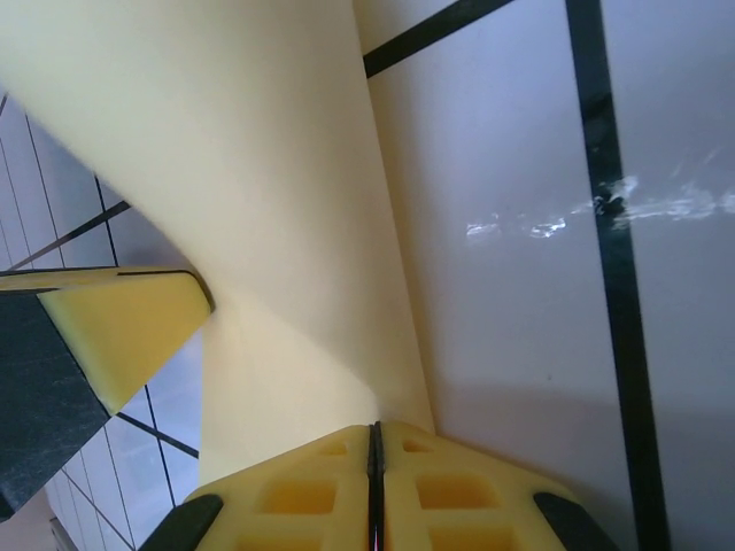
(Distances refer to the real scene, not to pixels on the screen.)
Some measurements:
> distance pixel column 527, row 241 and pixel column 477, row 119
1.9 centimetres
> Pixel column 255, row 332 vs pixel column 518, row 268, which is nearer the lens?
pixel column 518, row 268
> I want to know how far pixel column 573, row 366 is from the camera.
6.4 centimetres
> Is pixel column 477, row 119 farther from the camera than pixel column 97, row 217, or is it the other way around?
pixel column 97, row 217
